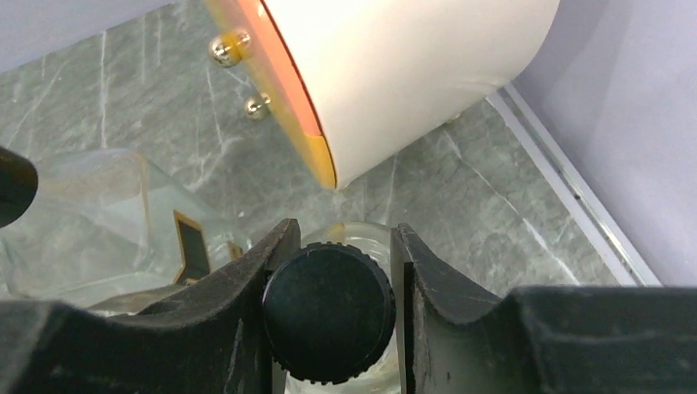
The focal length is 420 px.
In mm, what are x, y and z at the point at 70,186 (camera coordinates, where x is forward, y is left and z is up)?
(176, 113, 4)

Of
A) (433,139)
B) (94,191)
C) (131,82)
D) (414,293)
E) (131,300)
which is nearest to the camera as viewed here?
(414,293)

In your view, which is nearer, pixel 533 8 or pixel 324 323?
pixel 324 323

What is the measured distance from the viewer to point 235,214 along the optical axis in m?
0.39

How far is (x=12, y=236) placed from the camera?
164 millimetres

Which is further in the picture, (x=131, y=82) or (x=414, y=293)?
(x=131, y=82)

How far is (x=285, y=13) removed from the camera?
175mm

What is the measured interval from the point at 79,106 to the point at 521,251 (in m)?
0.46

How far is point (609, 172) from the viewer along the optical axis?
384mm

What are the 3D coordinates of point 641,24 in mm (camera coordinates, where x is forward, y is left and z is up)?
(280, -205, 120)

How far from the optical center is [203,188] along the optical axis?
0.40 m

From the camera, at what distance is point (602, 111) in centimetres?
35.6

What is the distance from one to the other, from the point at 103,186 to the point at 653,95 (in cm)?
35.8

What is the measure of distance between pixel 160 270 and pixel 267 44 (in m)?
0.12

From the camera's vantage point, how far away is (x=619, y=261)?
1.179 feet

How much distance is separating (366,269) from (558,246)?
0.32 metres

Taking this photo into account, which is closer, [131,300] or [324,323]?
[324,323]

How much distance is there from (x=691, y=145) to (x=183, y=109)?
0.44 m

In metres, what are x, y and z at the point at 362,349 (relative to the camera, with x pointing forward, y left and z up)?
(0.090, -0.003, -0.032)

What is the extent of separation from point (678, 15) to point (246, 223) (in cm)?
35.9

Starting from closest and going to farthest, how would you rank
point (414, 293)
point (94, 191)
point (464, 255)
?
point (414, 293) → point (94, 191) → point (464, 255)

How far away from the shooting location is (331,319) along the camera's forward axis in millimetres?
91

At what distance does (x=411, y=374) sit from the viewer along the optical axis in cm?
9.1
